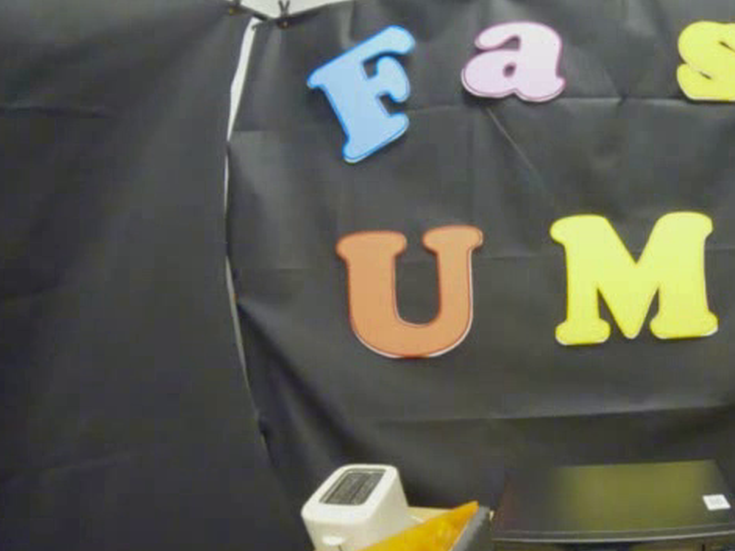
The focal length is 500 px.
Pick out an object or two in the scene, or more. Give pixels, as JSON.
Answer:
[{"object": "toaster oven", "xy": [617, 542]}, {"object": "white appliance", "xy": [355, 509]}]

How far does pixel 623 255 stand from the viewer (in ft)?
2.70

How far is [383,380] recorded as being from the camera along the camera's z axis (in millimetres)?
1024

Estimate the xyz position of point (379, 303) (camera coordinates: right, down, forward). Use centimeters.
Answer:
(2.5, 6.4, 103.0)

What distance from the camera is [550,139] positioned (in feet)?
2.90

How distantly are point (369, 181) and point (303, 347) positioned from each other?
1.371 feet

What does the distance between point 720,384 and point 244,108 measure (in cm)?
127.0

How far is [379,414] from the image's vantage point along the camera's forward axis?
3.372 ft

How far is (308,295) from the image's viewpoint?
42.93 inches

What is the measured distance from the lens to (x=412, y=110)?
3.322 feet

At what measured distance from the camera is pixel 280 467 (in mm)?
1150

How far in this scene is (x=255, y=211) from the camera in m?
1.12

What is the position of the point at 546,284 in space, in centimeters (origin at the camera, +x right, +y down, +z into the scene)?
(33.0, 1.9, 88.3)

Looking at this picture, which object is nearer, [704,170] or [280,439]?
[704,170]

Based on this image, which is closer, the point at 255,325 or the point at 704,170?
the point at 704,170

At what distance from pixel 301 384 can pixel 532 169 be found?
706 millimetres

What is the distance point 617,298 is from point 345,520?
647mm
